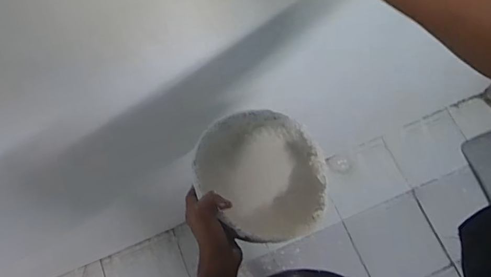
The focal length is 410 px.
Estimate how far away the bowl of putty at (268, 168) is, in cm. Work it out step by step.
Edge pixels: (194, 179), (326, 179)
Real size: about 19.4 cm
Size in pixels = 326 - 194 = 132 px
Distance = focal length * real size / size in pixels = 410 * 19.4 / 132 = 60.3 cm
